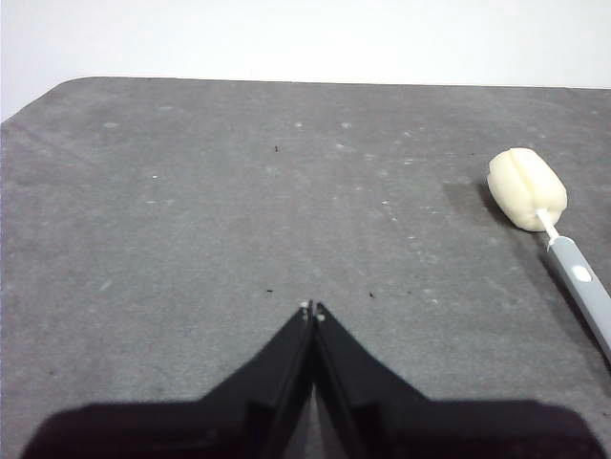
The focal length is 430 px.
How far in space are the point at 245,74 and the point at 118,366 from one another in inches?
22.32

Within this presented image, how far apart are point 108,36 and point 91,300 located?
0.54m

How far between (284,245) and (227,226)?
0.186 ft

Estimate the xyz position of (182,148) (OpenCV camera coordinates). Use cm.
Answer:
(-14.9, -9.4, 50.0)

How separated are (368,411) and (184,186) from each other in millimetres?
393

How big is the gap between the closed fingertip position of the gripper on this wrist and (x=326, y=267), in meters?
0.20

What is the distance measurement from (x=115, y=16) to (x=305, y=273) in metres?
0.56

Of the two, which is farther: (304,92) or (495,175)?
(304,92)

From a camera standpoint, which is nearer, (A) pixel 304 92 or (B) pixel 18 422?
(B) pixel 18 422

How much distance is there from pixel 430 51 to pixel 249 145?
1.230ft

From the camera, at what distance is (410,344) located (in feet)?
0.90

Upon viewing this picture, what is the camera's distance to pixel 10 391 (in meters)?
0.24

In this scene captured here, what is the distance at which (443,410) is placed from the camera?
56 mm

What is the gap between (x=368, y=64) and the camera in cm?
70.9

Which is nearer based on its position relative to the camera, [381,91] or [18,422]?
[18,422]

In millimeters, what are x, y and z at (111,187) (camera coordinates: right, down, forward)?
(-194, -41, 420)

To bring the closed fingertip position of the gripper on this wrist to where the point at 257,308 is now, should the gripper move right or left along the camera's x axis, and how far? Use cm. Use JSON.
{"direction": "left", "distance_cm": 3.8}

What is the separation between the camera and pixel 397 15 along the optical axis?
0.67 m

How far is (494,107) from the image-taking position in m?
0.65

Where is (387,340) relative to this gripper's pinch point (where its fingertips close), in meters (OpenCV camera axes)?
(0.047, 0.043, 0.143)

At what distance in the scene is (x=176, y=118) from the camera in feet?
1.89

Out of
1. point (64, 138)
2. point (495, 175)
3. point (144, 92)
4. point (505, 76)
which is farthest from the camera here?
point (505, 76)

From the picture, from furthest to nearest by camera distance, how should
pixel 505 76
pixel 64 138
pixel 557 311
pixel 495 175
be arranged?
pixel 505 76
pixel 64 138
pixel 495 175
pixel 557 311

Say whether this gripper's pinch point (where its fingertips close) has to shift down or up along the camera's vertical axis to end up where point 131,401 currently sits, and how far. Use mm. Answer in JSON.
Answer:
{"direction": "down", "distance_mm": 66}

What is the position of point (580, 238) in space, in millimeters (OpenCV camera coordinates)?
(234, 7, 380)

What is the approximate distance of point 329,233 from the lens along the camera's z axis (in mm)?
370

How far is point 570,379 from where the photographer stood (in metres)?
0.26
